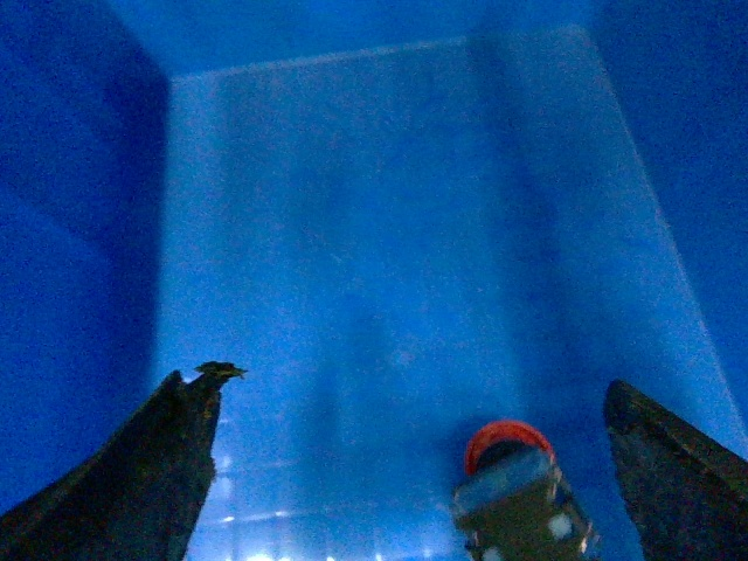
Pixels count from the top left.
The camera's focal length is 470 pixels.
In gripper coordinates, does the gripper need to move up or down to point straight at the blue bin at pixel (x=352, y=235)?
You'd move down.
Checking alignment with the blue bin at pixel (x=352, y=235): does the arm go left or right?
Left, no doubt.
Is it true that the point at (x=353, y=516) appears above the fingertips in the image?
No.
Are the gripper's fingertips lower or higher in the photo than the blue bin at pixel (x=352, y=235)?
In the photo, the gripper's fingertips appear lower than the blue bin at pixel (x=352, y=235).
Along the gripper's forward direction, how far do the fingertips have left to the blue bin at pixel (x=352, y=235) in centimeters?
Roughly 18.2cm ahead of the tips.
